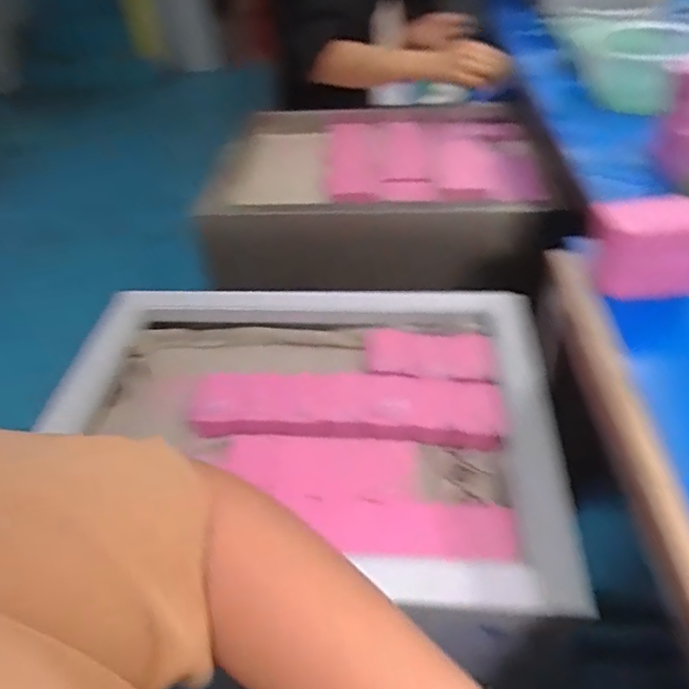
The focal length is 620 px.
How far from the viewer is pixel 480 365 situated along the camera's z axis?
725 mm

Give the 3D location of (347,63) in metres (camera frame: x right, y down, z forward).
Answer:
(0.004, -0.473, 1.046)

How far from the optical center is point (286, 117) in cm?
111.7

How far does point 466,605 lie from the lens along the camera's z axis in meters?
0.460

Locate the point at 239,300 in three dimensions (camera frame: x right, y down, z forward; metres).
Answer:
(-0.132, -0.055, 0.779)

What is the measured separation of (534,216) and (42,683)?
0.750 m

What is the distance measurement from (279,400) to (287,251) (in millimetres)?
341

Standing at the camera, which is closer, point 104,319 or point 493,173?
point 104,319

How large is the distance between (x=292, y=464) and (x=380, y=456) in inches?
3.45

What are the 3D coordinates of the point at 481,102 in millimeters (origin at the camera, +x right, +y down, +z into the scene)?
(244, -428, 1101)

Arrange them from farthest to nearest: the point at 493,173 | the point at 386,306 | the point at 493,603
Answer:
the point at 493,173 > the point at 386,306 > the point at 493,603

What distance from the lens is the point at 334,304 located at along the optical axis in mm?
760

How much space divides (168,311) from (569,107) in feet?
1.997

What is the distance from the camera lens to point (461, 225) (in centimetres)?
83.7

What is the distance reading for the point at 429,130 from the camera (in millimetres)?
1096

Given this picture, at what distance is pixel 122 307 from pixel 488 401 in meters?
0.464

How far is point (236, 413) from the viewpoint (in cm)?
64.4

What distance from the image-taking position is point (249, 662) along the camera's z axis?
0.970 ft

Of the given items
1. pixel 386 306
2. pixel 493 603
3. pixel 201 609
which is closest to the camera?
pixel 201 609

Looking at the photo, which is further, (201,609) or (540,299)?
(540,299)

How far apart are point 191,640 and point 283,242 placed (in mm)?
685

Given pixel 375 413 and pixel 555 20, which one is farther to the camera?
pixel 555 20

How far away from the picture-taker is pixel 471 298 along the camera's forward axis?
0.749 metres
